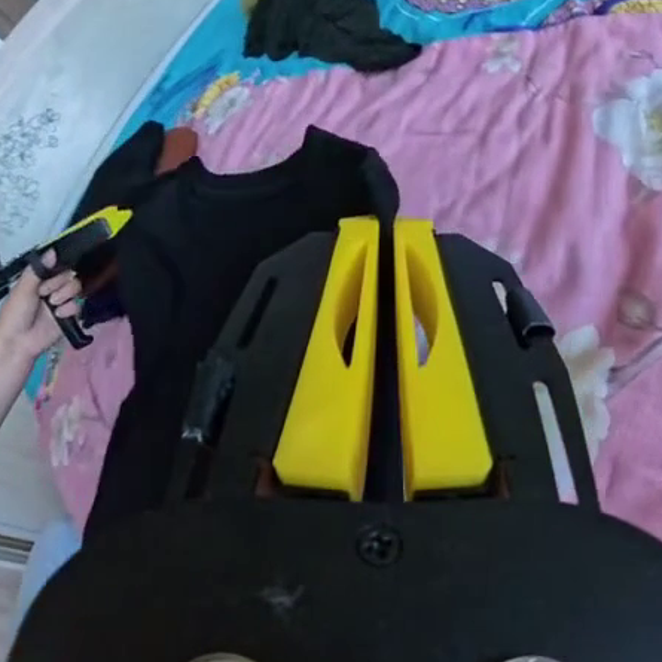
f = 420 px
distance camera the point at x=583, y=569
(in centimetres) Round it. 5 centimeters.
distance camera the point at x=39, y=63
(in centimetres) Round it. 92 centimeters.
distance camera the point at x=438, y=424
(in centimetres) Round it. 7 centimeters.
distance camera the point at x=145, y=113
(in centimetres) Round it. 107 centimeters.
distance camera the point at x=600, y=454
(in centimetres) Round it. 23 centimeters.
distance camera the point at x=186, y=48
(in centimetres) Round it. 110 centimeters.
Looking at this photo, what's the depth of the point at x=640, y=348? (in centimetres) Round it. 23 centimeters.
